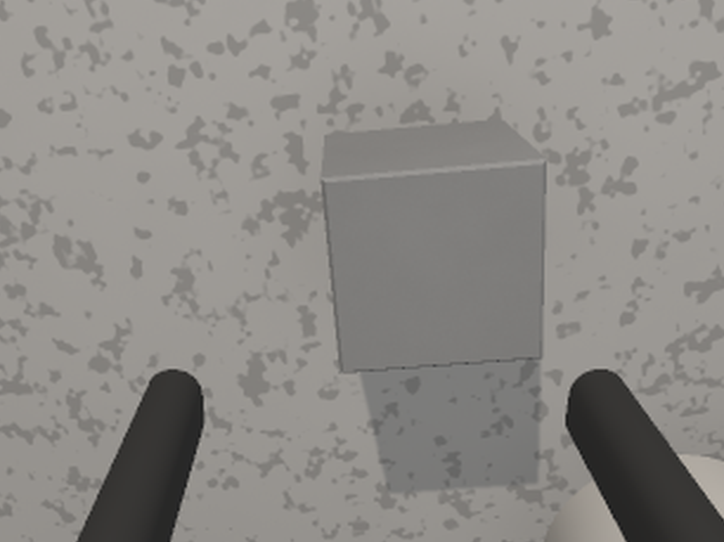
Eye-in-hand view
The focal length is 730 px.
Q: Say the depth of the block at (x=434, y=244). Reply in plain English.
A: Maybe 6.6 inches.
Q: Depth to the spot at (x=1, y=410), please. Reply in plain English.
A: About 9.4 inches from the camera.
Q: How much distance separates the camera from the spot at (x=22, y=536)? Reply in plain English.
A: It's roughly 10.2 inches from the lens.
Q: Check whether the spot at (x=486, y=292) lies at a greater depth than the spot at (x=334, y=358).
A: No.
Q: distance the spot at (x=334, y=358) and the block at (x=434, y=244)
Reply in plain English.
A: Approximately 3.1 inches.
Q: how far between the spot at (x=486, y=292) and the spot at (x=1, y=410)
Reply in plain English.
A: That's roughly 6.7 inches.
